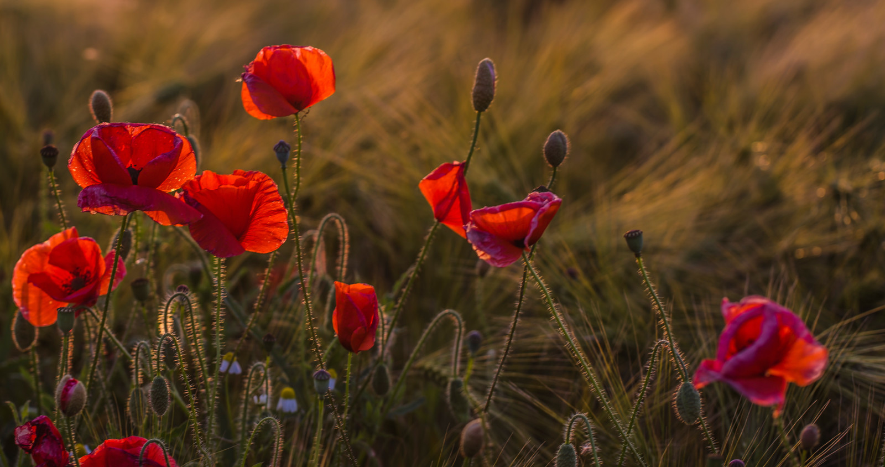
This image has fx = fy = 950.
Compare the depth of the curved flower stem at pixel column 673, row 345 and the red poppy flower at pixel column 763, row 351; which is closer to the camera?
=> The red poppy flower
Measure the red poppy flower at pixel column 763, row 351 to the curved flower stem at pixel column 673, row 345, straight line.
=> 7.7 cm
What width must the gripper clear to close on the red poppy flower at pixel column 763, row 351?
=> 5.4 cm
